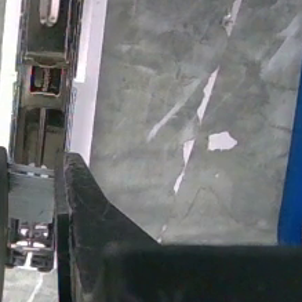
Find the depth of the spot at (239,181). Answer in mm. From the viewpoint of this photo, the spot at (239,181) is 200 mm away.
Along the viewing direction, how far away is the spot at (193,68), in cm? The camera sees the spot at (193,68) at a depth of 19.0 cm.
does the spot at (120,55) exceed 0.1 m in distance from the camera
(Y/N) Y
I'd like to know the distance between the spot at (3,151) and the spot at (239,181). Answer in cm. The distance from the spot at (3,151) to the spot at (239,181) is 8.2 cm.
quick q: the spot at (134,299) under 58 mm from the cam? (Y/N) Y
